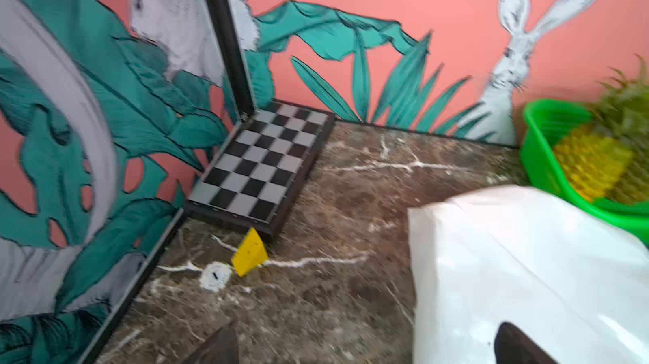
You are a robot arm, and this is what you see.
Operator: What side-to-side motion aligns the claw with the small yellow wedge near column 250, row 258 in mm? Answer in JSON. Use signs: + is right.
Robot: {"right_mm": -147}
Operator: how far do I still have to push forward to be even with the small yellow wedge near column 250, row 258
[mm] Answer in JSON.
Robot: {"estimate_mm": 213}
